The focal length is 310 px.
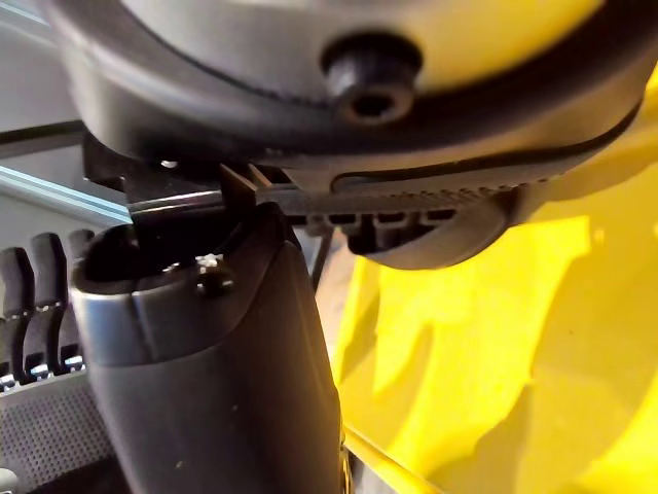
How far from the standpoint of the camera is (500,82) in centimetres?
5.3

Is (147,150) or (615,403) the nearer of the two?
(147,150)

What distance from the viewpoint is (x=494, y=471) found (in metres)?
0.117

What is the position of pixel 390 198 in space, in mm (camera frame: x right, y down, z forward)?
(16, -15, 88)

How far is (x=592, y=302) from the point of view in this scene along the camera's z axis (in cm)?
10.5

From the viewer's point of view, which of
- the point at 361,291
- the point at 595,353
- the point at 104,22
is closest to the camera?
the point at 104,22

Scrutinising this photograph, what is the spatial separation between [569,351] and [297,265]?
10.0 cm

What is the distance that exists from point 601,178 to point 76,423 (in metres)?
0.254

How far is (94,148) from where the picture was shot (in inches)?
2.65

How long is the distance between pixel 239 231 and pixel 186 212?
0.042 ft

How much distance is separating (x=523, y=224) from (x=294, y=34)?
0.129 metres

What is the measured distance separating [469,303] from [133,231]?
14.1 centimetres

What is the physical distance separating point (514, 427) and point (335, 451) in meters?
0.073

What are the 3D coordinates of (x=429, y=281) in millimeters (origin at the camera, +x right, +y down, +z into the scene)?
(55, 18, 181)

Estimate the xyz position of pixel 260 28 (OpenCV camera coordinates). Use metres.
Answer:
(-0.011, -0.034, 0.047)

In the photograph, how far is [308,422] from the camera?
0.073m

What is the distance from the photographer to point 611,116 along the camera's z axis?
6.0cm

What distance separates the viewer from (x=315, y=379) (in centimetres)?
7.7

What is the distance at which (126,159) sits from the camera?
67 mm

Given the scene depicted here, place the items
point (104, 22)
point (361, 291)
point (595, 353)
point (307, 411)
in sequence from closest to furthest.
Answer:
point (104, 22)
point (307, 411)
point (595, 353)
point (361, 291)

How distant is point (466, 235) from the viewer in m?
0.137

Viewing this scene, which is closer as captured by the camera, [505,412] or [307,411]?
[307,411]
